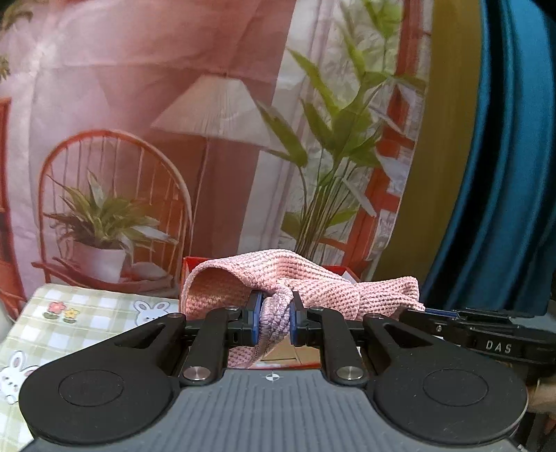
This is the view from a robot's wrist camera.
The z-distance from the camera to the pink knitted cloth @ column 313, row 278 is 6.7 inches.
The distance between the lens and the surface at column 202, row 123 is 17.6 inches.
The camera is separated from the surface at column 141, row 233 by 19.6 inches.
